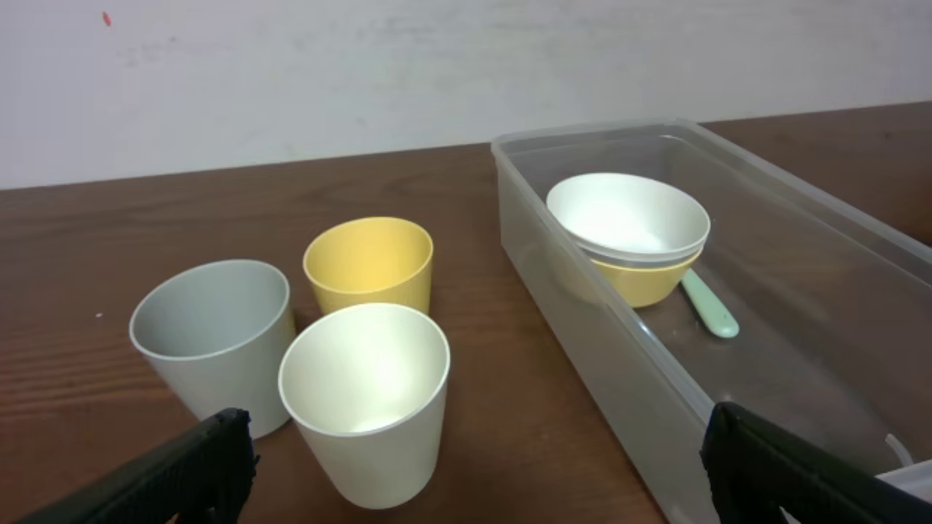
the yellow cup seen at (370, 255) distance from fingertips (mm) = 234
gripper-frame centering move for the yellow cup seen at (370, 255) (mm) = 66 to the left / 62 down
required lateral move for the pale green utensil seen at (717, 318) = right
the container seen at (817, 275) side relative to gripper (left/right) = right
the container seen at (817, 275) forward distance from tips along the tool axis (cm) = 20.6
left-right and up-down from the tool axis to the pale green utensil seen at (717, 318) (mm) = 178 to the right / 112 down
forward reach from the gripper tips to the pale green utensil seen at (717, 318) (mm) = 216
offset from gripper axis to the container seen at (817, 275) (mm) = 232 to the right / 72 down
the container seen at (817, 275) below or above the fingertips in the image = above
